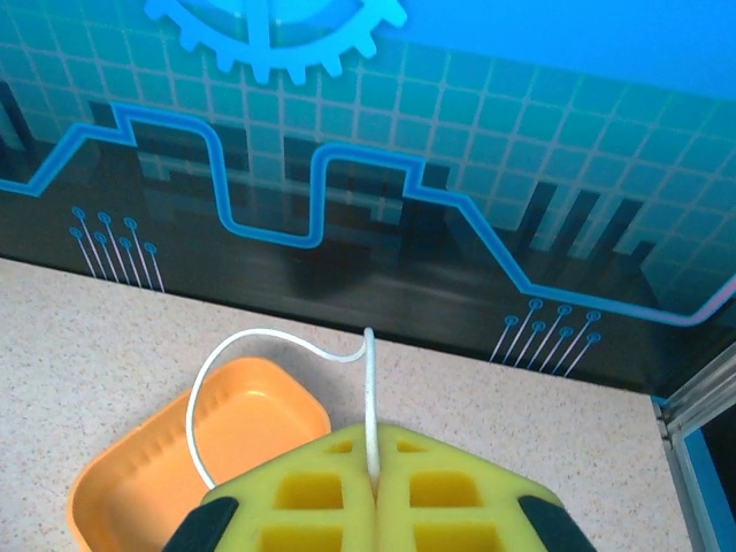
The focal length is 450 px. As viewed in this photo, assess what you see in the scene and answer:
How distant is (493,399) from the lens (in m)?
0.609

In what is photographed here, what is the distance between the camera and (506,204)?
476 mm

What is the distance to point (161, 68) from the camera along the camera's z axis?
0.437 m

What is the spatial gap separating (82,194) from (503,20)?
1.740 feet

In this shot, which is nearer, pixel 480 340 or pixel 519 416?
pixel 519 416

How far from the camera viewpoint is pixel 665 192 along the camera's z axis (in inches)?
16.97

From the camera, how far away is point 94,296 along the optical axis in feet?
2.155

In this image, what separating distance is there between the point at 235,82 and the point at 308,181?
0.402 feet

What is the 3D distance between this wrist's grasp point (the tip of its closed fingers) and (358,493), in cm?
2.9

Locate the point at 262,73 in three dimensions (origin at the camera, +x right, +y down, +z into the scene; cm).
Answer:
(-10.1, -19.7, 42.4)

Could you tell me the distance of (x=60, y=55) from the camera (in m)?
0.445

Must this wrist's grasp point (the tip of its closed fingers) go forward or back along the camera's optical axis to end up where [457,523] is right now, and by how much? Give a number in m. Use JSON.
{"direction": "back", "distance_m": 0.035}

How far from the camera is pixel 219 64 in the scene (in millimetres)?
425

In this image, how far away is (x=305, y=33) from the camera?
39.4cm

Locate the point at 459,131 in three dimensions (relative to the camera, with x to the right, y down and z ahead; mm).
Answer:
(86, -143, 432)

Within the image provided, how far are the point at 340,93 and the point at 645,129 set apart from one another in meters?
0.277

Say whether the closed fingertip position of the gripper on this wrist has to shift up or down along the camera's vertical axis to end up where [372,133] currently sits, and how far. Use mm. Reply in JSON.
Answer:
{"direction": "up", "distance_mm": 181}

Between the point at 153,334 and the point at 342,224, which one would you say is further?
the point at 153,334

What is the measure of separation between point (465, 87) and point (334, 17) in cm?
12.8

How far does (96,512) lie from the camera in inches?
17.47

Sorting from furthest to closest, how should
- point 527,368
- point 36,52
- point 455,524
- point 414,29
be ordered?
point 527,368 > point 36,52 > point 414,29 > point 455,524

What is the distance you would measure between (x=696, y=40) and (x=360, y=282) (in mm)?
409

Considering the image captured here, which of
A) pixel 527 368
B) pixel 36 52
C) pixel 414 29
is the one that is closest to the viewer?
pixel 414 29

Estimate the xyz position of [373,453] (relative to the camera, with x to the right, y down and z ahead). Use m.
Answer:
(0.001, 0.028, 0.073)

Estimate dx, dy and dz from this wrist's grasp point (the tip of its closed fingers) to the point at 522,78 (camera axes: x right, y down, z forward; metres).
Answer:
(0.131, -0.209, 0.294)

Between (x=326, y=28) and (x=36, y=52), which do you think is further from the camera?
(x=36, y=52)

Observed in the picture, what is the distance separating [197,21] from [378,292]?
36.2 cm
